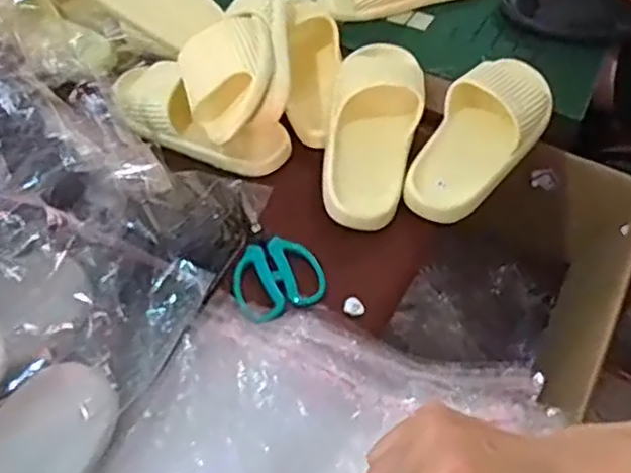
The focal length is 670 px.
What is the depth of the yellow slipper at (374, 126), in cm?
74.8
